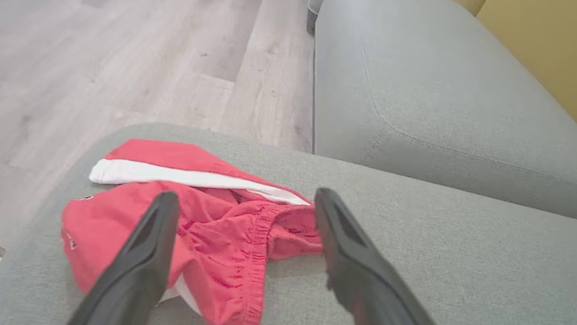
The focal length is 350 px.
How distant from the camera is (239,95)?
1224mm

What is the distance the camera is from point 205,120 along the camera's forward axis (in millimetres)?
1066

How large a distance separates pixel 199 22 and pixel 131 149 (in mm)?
1383

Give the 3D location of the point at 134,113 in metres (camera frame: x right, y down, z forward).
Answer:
(-0.453, -0.144, 0.989)

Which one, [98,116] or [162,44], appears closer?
[98,116]

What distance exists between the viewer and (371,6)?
113.1 centimetres

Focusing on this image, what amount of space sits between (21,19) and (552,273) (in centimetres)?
165.9

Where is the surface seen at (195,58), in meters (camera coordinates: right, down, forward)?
(-0.358, -0.402, 1.326)

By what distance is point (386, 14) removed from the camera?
3.558 feet

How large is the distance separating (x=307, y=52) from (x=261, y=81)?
429mm

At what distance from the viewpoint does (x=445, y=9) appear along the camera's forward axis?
4.366 ft

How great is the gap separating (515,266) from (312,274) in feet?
0.80

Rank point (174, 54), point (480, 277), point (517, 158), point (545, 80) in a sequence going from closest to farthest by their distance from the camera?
point (480, 277) < point (517, 158) < point (545, 80) < point (174, 54)

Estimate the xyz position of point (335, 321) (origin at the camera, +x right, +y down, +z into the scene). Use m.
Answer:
(0.039, 0.133, 0.297)

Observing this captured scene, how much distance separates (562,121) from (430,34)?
38.5cm

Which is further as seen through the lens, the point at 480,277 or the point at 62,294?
the point at 480,277

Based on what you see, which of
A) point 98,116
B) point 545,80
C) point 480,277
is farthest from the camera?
point 545,80

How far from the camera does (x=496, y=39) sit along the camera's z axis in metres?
1.26

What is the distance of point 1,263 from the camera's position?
0.27 meters

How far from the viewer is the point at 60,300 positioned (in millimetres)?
252

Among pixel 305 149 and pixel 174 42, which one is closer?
pixel 305 149

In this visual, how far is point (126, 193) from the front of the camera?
0.915ft

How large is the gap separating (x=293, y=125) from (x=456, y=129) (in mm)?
581
